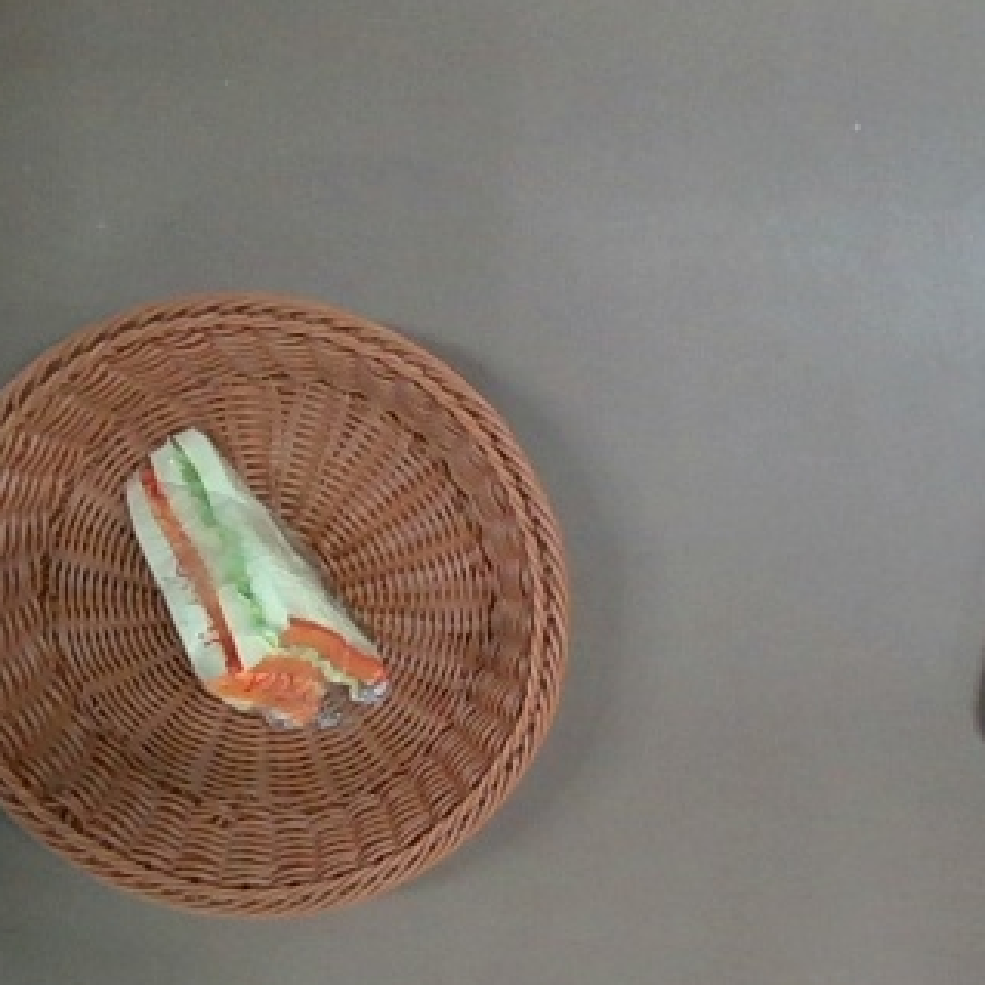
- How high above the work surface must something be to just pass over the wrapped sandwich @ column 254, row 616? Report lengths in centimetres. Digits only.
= 12.9
